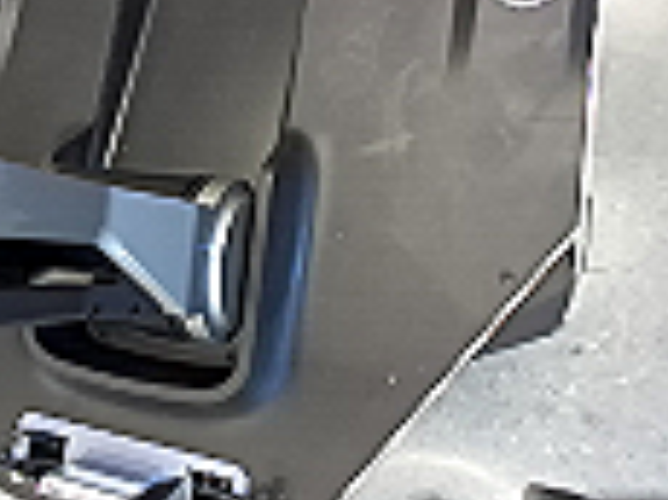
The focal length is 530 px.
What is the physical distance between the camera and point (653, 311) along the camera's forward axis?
0.644 metres

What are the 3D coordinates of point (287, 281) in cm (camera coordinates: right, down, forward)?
(-3.5, 2.4, 39.0)

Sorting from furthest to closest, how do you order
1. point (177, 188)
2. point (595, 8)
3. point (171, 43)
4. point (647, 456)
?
point (647, 456) → point (171, 43) → point (595, 8) → point (177, 188)

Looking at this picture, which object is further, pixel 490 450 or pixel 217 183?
pixel 490 450

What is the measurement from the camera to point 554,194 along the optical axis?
0.386 m

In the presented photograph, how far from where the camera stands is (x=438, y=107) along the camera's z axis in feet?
1.349

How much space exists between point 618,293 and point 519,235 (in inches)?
13.37

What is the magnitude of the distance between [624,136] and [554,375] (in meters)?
0.293

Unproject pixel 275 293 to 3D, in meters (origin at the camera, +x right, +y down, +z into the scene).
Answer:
(-0.043, 0.032, 0.385)

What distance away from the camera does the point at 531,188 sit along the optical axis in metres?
0.389

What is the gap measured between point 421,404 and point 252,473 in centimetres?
13.6

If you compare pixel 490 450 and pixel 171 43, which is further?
pixel 490 450

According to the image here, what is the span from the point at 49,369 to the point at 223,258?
23.0 cm

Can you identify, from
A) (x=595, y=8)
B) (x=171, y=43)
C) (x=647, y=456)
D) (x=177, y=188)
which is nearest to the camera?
(x=177, y=188)

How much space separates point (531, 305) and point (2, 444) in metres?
0.467

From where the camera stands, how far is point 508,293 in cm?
37.7

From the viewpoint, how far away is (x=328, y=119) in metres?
0.423

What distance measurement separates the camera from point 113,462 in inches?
16.46

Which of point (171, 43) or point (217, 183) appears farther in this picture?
point (171, 43)

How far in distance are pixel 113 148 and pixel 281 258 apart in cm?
23.1

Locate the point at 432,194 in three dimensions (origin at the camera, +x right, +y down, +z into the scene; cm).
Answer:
(7.2, -4.1, 40.0)

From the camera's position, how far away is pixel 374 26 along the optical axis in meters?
0.431

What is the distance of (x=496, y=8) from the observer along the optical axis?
41.3cm
